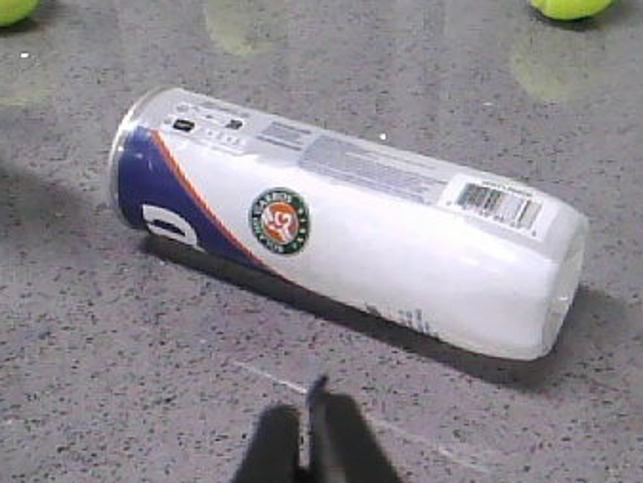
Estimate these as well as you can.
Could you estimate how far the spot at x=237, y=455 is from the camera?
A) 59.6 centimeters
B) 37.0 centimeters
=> B) 37.0 centimeters
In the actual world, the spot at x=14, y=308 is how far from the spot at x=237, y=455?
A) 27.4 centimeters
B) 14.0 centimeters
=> B) 14.0 centimeters
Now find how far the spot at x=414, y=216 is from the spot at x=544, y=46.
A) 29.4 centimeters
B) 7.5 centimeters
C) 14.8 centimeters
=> A) 29.4 centimeters
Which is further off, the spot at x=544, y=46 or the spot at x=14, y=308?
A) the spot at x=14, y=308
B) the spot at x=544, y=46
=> B) the spot at x=544, y=46
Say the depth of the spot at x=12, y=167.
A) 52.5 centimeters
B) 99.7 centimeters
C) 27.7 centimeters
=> A) 52.5 centimeters
